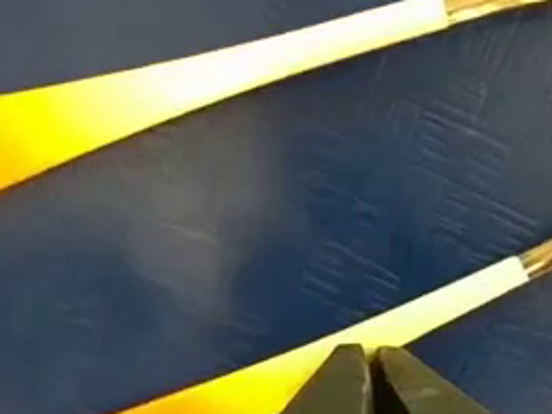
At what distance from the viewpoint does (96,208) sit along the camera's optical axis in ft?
0.397

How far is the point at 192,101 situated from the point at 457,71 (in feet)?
0.144

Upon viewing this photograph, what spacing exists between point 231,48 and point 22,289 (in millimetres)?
55

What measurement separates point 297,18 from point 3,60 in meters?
0.049

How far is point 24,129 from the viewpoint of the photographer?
0.120m

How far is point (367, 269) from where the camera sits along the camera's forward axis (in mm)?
119

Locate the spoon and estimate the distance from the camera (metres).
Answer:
[469,295], 0.118 metres

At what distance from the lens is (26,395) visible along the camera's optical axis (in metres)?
0.124

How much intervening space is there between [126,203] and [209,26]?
0.107 feet

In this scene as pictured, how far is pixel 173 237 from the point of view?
0.396 feet

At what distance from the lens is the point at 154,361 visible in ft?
0.400

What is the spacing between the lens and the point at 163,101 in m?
0.119

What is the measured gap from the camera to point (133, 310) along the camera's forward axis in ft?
0.399

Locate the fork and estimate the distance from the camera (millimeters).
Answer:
[192,80], 118 millimeters

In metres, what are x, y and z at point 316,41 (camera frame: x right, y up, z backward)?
(0.007, 0.027, -0.117)

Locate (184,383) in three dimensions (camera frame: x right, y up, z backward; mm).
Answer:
(-16, -31, -122)
